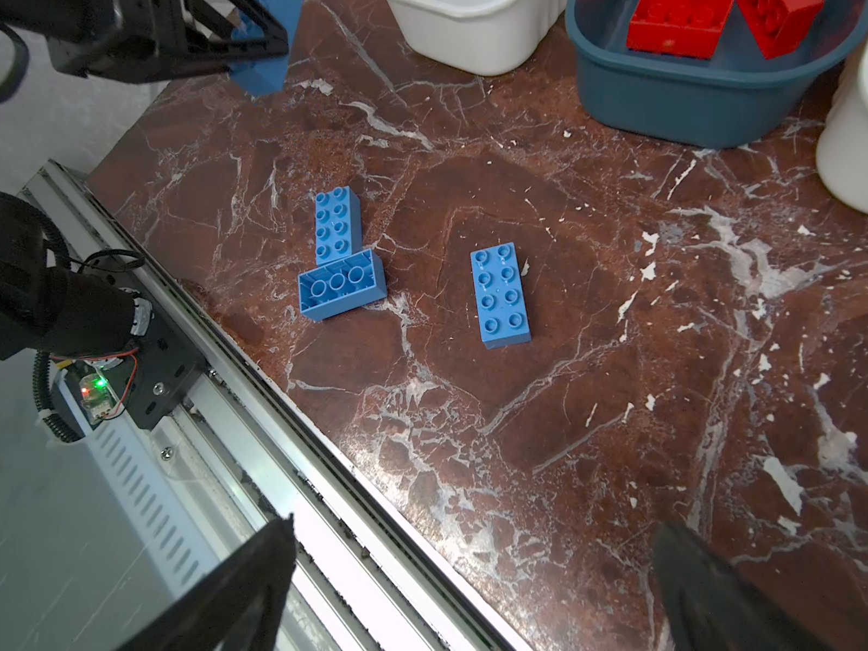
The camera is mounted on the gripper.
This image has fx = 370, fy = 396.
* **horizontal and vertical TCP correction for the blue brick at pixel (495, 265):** Right: 21 mm; up: 8 mm.
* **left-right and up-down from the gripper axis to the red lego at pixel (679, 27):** Right: 158 mm; up: 150 mm.
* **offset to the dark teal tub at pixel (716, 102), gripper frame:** Right: 151 mm; up: 101 mm; forward: 189 mm.
